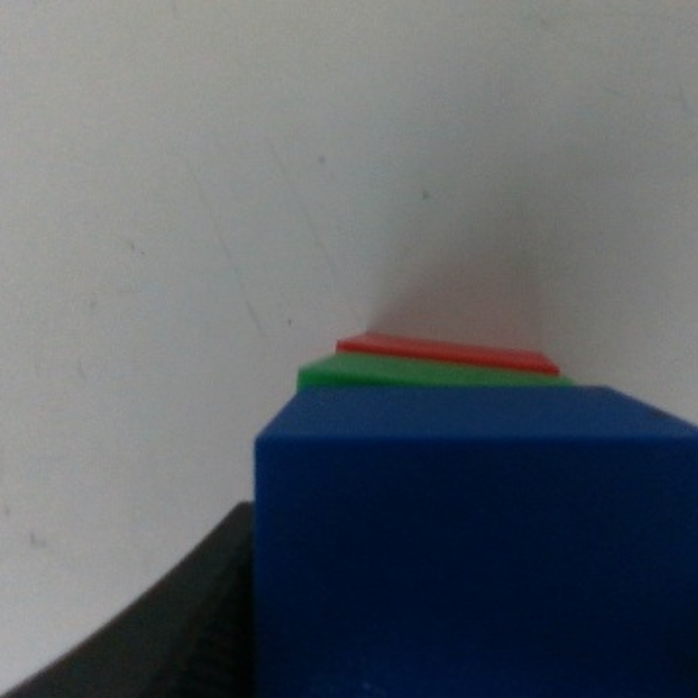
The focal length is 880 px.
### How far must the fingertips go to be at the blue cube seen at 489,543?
The fingertips are 1.9 centimeters from the blue cube seen at 489,543.

